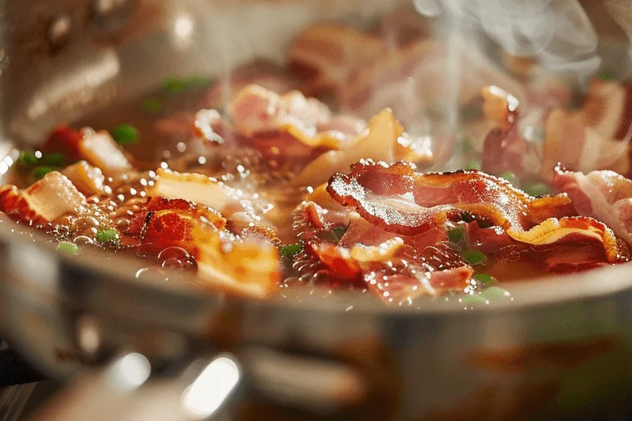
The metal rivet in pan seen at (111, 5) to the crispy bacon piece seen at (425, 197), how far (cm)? 15.0
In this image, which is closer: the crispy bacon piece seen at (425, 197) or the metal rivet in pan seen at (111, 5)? crispy bacon piece
